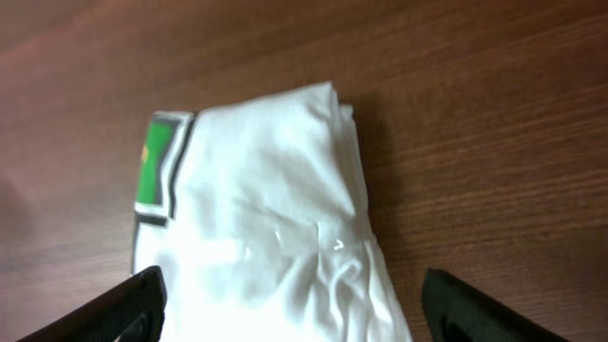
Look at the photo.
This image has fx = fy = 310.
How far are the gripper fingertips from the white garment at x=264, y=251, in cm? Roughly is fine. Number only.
7
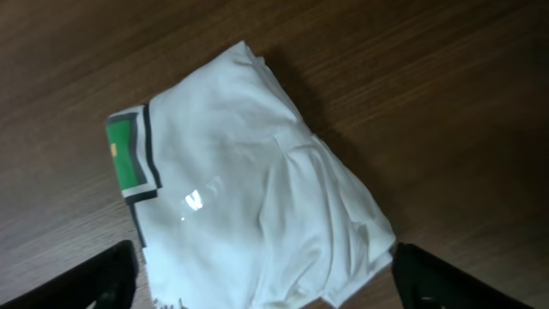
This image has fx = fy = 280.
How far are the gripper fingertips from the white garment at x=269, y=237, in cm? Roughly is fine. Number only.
9
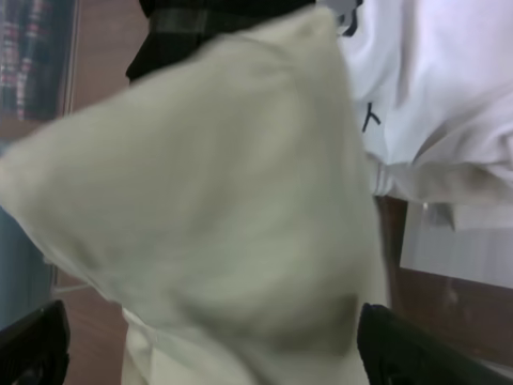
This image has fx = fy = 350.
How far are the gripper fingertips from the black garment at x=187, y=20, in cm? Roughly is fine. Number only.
15
